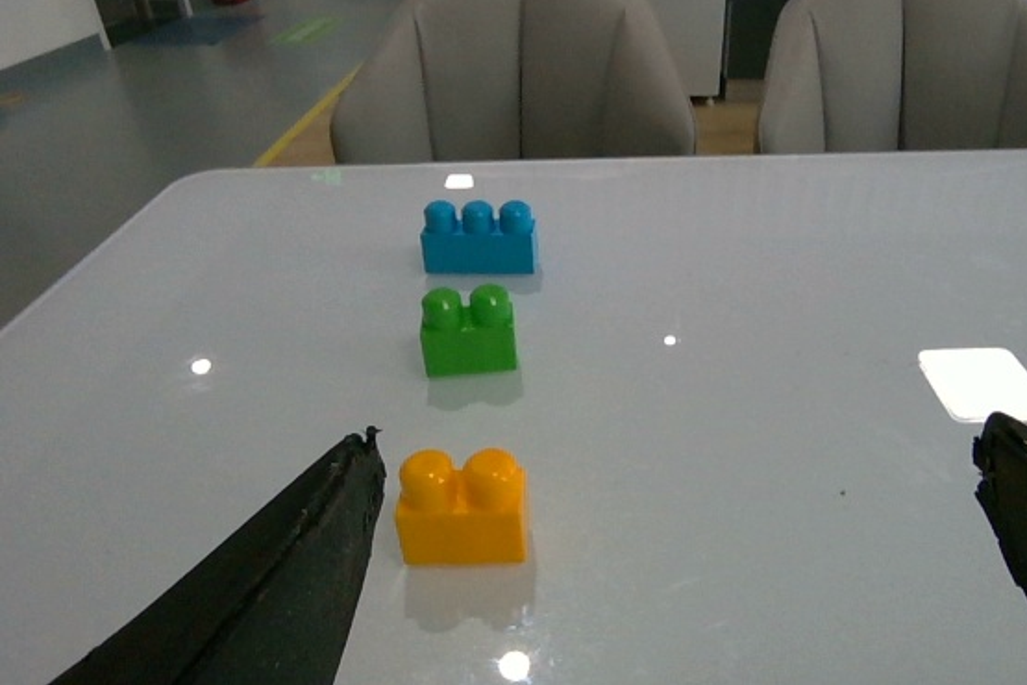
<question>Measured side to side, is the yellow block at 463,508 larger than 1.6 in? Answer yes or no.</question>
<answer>yes</answer>
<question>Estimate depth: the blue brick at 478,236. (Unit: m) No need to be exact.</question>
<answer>0.62</answer>
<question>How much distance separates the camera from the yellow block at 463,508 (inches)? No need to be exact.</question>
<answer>14</answer>
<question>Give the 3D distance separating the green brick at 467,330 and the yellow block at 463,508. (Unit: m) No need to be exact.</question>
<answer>0.15</answer>
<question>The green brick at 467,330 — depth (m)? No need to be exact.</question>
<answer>0.50</answer>
